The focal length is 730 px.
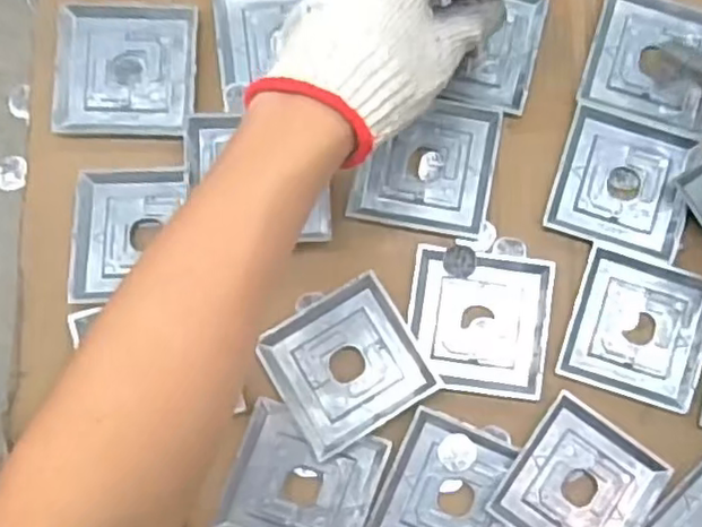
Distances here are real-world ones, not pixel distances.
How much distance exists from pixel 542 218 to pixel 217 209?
228 mm

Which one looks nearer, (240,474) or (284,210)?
(284,210)

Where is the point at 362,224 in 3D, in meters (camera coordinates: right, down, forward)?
(0.011, -0.024, 0.488)

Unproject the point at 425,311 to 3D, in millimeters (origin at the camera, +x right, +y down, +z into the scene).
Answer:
(51, 32, 472)

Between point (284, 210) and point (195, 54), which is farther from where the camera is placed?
point (195, 54)

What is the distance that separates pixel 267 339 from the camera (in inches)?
18.83

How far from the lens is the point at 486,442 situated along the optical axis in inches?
17.70

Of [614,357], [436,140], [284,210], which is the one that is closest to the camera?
[284,210]

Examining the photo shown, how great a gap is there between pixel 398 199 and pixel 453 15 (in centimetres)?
12.4

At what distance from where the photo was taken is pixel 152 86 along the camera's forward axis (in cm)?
52.4

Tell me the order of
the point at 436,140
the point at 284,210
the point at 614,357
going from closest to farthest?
the point at 284,210 < the point at 614,357 < the point at 436,140

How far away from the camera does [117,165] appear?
51.5cm

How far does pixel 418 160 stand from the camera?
1.618 ft

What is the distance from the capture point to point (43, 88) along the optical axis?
1.751 feet

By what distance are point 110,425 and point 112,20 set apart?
0.339 meters

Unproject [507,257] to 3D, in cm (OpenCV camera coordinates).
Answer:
(10.4, -0.3, 47.0)

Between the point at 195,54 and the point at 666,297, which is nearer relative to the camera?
the point at 666,297

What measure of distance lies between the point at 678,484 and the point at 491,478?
0.121 metres

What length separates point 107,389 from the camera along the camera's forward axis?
28.8 cm

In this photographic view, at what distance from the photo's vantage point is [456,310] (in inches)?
18.45

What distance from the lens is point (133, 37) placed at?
531mm

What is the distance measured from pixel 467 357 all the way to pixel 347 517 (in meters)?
0.126

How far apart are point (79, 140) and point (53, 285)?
3.82 inches
